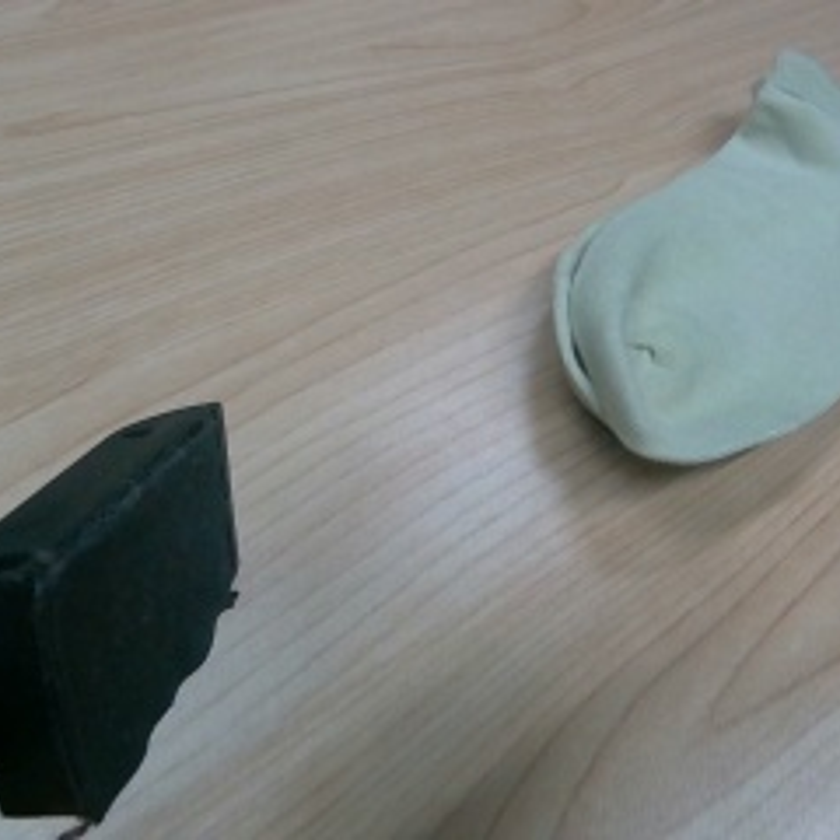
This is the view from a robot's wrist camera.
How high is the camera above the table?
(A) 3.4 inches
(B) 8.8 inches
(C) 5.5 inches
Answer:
C
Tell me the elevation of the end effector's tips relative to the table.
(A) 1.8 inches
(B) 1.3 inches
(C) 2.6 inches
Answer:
A
